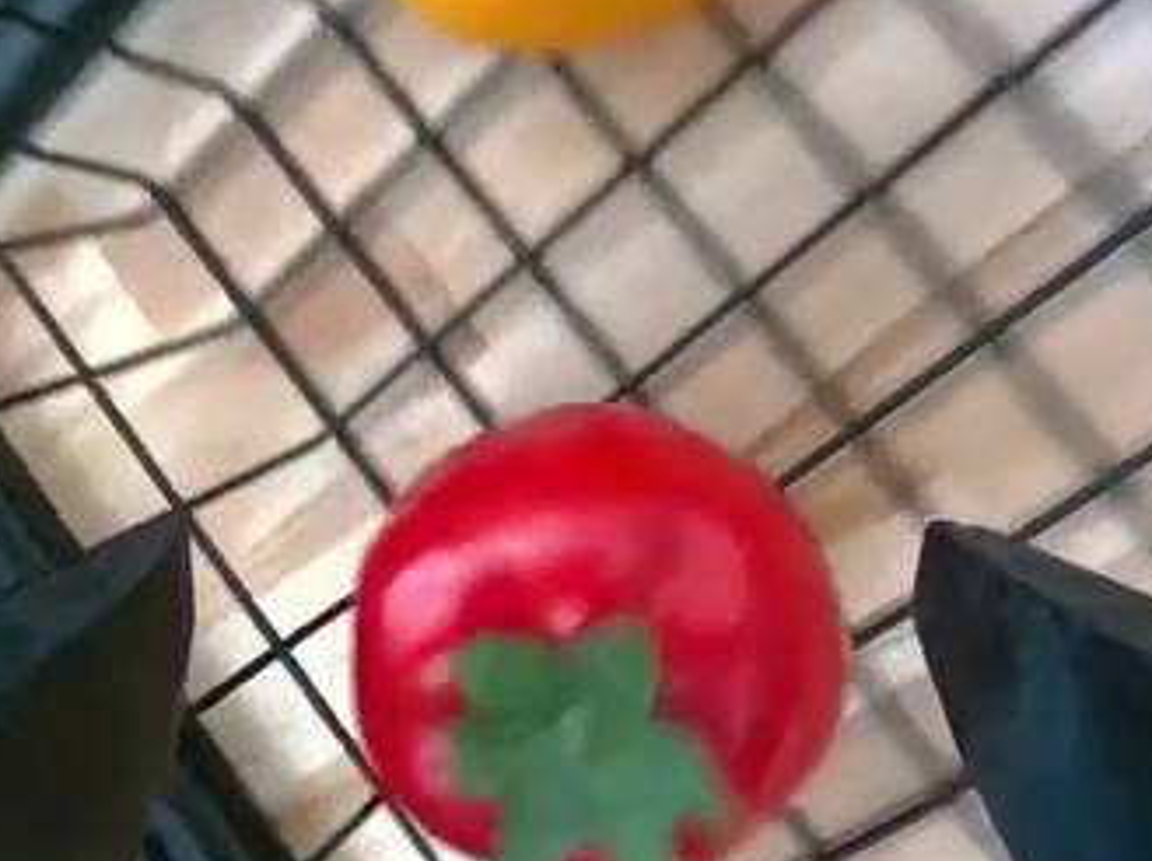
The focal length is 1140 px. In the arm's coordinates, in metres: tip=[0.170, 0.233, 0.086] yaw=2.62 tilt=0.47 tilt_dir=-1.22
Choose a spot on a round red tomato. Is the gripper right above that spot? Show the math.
Round red tomato: pixel (604, 649)
Going straight down, the gripper lands at: (645, 506)
Error right in the image ≈ -0.003 m
Error up in the image ≈ -0.017 m
Image right, in the arm's axes = (cos(yaw), sin(yaw)) = (cos(2.62), sin(2.62)) = (-0.867, 0.498)
Image up, in the arm's axes = (-sin(yaw), cos(yaw)) = (-0.498, -0.867)
Move = error right × image right + error up × image up = -0.003 × (-0.867, 0.498) + (-0.017) × (-0.498, -0.867) = (0.011, 0.013) m
Goal = tip + move = (0.170, 0.233) + (0.011, 0.013) = (0.181, 0.246) m
Distance to move = √(0.011² + 0.013²) = 0.017 m
Lined up (within 0.02 m)? 0.017 < 0.02, so yes
